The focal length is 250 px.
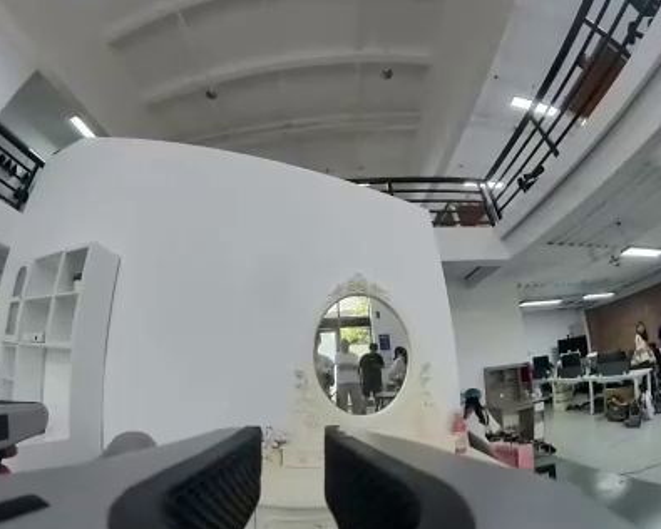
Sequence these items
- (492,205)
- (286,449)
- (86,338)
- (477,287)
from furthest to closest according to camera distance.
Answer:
(477,287) → (492,205) → (86,338) → (286,449)

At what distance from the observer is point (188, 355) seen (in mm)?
1133

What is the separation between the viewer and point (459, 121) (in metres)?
4.824

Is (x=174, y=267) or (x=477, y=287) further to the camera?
(x=477, y=287)

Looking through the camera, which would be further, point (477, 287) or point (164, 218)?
point (477, 287)

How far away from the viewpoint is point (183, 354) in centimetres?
113.5

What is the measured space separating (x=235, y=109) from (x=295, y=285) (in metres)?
4.969

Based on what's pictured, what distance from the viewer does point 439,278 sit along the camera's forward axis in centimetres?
133.4

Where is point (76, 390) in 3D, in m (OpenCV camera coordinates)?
(-1.336, 0.628, 0.824)

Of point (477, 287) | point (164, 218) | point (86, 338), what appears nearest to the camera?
point (86, 338)

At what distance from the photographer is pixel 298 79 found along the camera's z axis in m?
4.386

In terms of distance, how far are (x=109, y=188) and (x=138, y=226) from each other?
0.650m

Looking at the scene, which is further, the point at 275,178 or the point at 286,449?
the point at 275,178

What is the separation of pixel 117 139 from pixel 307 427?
2999 mm

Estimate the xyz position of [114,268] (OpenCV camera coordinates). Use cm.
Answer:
(-140.0, -2.1, 131.0)

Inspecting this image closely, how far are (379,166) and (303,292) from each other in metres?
5.844

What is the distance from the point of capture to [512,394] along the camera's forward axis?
366.2 centimetres

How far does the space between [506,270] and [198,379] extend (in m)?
4.619

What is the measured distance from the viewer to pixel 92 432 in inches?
33.01

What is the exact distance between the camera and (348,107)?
16.515ft

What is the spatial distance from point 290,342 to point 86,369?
1192mm

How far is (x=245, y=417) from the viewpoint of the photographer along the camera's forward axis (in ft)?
3.350

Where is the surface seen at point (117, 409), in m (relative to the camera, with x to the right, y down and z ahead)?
(-1.196, 0.796, 0.976)
